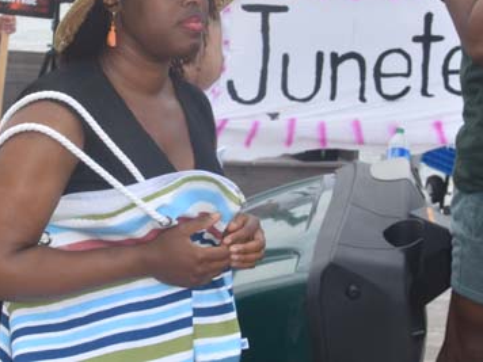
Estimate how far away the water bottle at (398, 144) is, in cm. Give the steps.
Edges: (399, 127), (399, 158)
True span ≈ 16.7 cm
Span in pixels = 158 - 127 = 31 px
Focal length ≈ 1030 px
Distance from the camera = focal length · true span / span in pixels = 1030 · 16.7 / 31 = 554.9 cm
